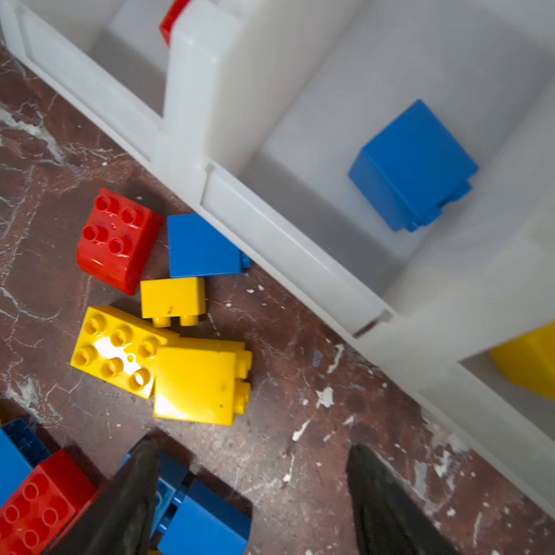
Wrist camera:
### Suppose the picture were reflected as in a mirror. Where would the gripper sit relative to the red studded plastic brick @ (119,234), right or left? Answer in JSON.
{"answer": "left"}

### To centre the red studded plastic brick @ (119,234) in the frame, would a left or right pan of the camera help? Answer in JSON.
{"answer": "left"}

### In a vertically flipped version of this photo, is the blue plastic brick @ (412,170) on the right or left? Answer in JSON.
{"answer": "right"}

